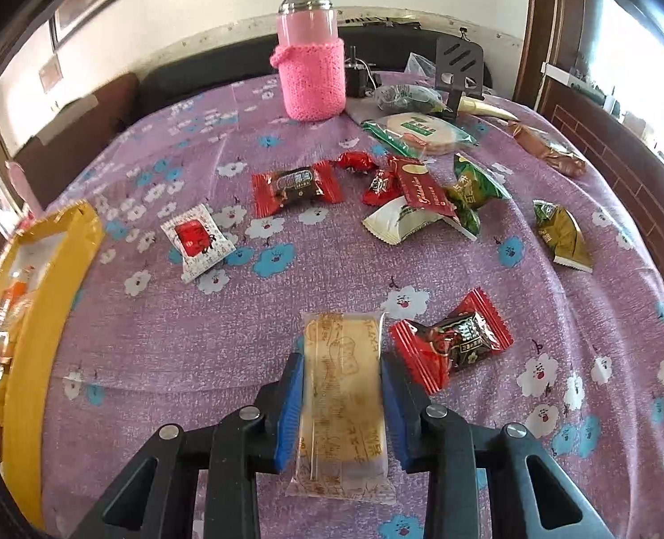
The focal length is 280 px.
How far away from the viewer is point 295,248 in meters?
0.17

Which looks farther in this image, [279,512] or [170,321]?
[170,321]

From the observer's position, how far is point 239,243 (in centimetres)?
17.6

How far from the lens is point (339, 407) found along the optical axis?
0.10 metres

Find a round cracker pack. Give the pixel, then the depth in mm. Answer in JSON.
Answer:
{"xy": [422, 132], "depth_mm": 238}

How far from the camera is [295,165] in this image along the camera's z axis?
0.23 m

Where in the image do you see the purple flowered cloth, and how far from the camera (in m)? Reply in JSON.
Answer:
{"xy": [199, 363], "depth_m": 0.127}

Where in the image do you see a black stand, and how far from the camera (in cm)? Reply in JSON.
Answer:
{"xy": [460, 69], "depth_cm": 22.6}

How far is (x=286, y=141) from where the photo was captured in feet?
0.85

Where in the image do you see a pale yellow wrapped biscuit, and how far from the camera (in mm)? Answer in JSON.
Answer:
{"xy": [344, 399], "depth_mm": 103}

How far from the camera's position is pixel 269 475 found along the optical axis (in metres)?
0.09

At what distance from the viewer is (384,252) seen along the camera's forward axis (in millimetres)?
166

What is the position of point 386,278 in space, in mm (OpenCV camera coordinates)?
(31, 5, 154)

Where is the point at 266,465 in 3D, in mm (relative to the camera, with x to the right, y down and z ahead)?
(-18, 52, 58)

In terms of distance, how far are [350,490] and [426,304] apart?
0.10 metres

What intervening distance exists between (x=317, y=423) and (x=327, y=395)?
0.52 inches

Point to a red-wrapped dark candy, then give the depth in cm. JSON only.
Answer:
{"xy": [453, 341], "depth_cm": 11.7}

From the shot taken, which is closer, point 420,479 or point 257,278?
point 420,479

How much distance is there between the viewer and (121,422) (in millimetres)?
103

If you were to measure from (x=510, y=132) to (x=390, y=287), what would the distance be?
295mm

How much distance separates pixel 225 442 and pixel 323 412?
51 mm

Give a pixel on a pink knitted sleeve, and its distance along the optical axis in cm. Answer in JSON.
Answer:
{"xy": [311, 69], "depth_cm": 24.2}

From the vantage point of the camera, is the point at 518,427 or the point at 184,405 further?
the point at 184,405
